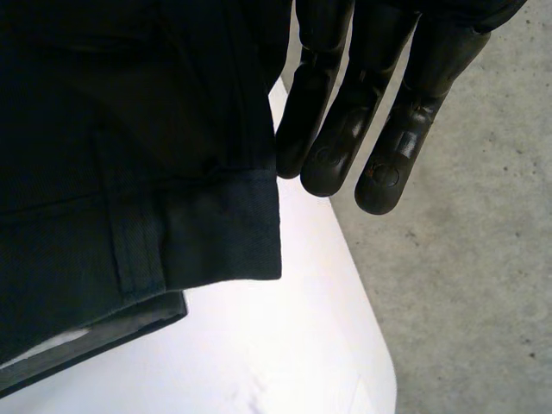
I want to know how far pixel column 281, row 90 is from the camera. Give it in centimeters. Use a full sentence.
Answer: The photo places pixel column 281, row 90 at a depth of 56.2 cm.
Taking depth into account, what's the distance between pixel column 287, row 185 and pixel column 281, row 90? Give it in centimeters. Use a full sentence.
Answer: The straight-line distance between pixel column 287, row 185 and pixel column 281, row 90 is 20.2 cm.
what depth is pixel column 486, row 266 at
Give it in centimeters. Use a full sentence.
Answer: From the viewpoint of this photo, pixel column 486, row 266 is 51.9 cm away.
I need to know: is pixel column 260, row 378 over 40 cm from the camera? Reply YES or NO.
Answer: NO.
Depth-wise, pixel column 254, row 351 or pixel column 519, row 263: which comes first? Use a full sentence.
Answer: From the camera's viewpoint, the closer of pixel column 254, row 351 and pixel column 519, row 263 is pixel column 254, row 351.
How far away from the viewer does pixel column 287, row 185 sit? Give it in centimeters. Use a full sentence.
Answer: The distance from the camera to pixel column 287, row 185 is 44.5 cm.
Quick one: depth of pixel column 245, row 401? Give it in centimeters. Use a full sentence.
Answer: The distance from the camera to pixel column 245, row 401 is 24.0 cm.
